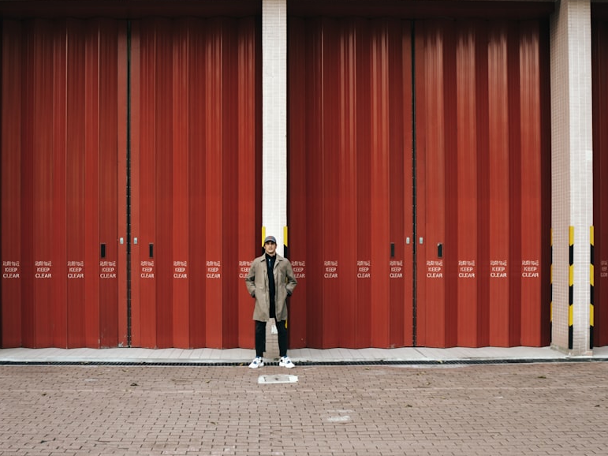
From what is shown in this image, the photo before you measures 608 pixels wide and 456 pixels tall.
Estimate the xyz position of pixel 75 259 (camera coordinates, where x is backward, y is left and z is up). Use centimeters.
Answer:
(-891, 380, -52)

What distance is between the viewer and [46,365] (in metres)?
7.84

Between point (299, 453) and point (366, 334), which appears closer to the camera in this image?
point (299, 453)

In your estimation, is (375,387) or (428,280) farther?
(428,280)

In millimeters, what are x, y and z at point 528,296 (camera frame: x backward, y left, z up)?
(-9381, -3724, -1132)

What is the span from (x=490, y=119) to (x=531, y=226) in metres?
1.91

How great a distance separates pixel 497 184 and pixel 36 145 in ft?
25.4

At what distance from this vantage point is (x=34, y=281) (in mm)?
8852

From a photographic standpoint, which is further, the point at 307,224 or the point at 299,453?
the point at 307,224

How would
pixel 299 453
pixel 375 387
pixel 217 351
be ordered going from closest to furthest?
pixel 299 453
pixel 375 387
pixel 217 351

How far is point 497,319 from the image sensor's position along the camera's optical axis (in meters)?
9.34

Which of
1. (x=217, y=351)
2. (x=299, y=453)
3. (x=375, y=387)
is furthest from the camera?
(x=217, y=351)

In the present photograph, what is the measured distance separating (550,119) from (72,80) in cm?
805

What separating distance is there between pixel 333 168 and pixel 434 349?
3.40 m

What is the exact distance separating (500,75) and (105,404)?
793 cm

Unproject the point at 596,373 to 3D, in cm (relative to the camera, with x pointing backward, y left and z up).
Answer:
(-785, -402, -201)

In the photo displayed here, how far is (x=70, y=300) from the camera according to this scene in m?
8.88

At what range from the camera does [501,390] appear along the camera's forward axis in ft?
22.9

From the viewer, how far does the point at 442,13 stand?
9237 mm

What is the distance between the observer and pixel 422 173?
929 centimetres

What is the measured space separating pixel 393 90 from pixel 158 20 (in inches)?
161

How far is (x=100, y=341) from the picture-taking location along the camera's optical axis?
8.88m

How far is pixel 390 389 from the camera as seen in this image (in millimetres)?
6926
